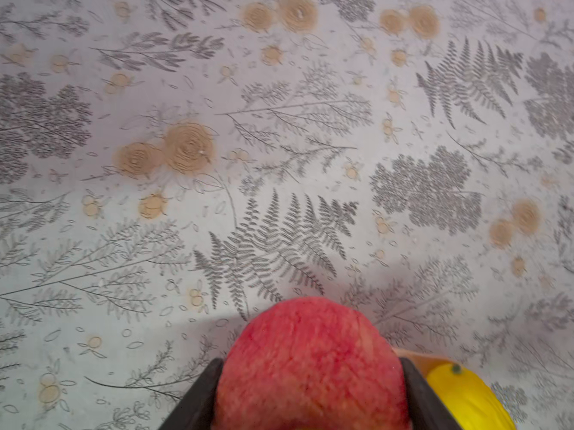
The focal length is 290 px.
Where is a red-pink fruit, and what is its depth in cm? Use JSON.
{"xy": [313, 372], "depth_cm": 7.1}
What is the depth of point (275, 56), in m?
0.288
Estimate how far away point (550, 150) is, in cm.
35.0
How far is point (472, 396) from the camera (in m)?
0.189
